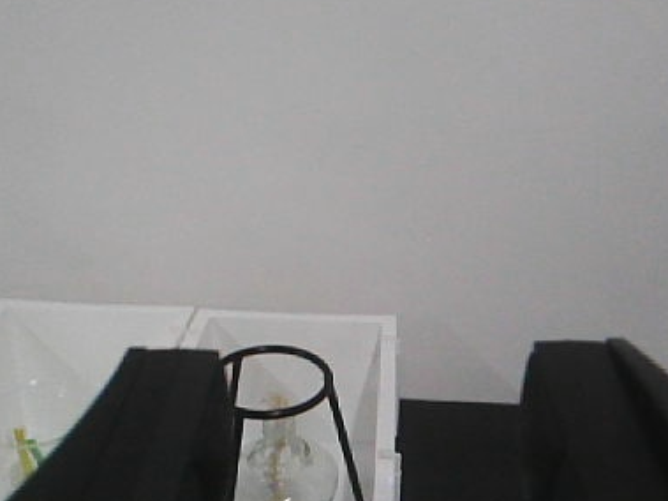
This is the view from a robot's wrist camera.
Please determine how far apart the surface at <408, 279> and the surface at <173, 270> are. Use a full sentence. Between the surface at <408, 279> and the surface at <173, 270>, the distance is 200 millimetres.
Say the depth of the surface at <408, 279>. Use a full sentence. The photo places the surface at <408, 279> at a depth of 740 millimetres.
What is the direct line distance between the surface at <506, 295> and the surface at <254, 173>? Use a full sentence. The distance from the surface at <506, 295> to the surface at <254, 173> is 235 millimetres.
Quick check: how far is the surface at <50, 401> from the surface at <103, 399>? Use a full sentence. The Euclidean distance from the surface at <50, 401> to the surface at <103, 399> measures 646 millimetres.
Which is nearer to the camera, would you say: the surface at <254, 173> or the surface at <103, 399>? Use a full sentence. When the surface at <254, 173> and the surface at <103, 399> are compared by distance to the camera, the closer is the surface at <103, 399>.
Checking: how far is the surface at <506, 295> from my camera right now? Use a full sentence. The surface at <506, 295> has a depth from the camera of 738 millimetres.
